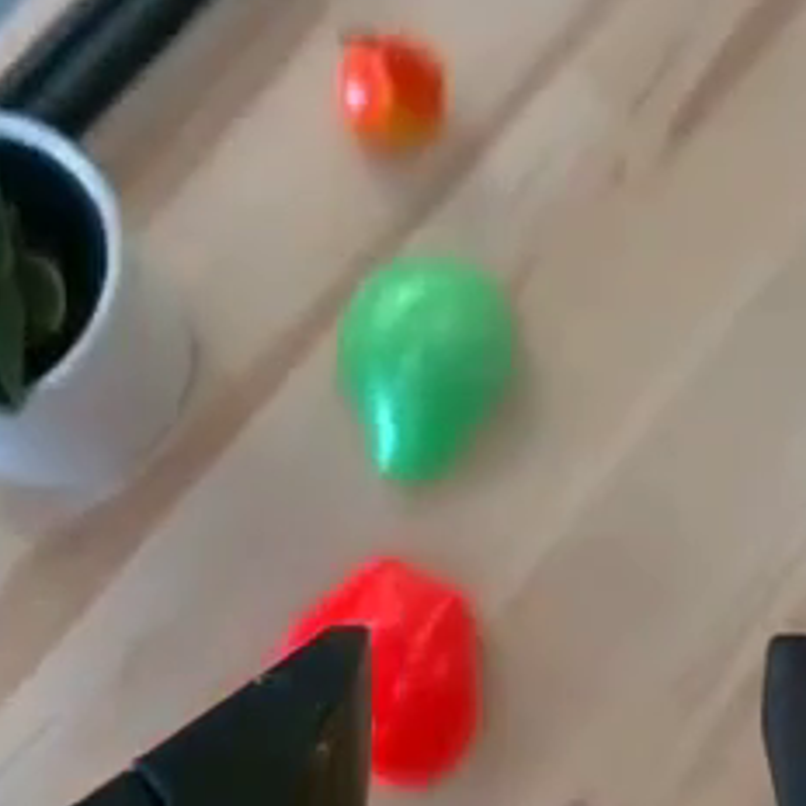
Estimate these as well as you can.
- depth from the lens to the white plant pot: 28 centimeters
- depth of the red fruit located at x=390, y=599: 29 centimeters
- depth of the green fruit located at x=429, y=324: 30 centimeters
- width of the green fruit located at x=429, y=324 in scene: 5 centimeters
